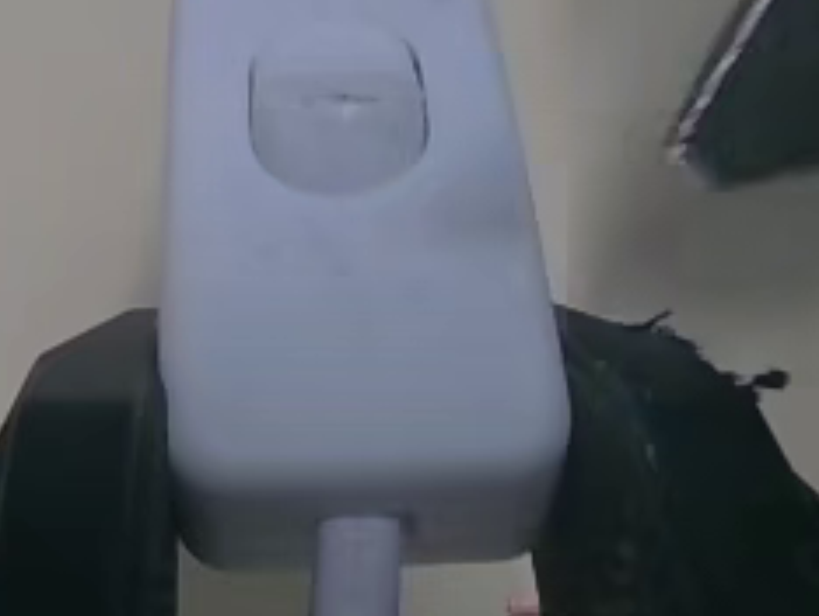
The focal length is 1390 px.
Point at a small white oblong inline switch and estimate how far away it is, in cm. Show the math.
Position in the image: (337, 96)
Opposite edges: (250, 108), (425, 108)
Size in the image = 425 - 250 = 175 px
Real size ~ 1.2 cm
Distance = focal length * real size / size in the image = 1390 * 1.2 / 175 = 9.5 cm
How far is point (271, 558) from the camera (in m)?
0.085
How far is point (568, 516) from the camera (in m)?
0.079
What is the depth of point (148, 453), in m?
0.074
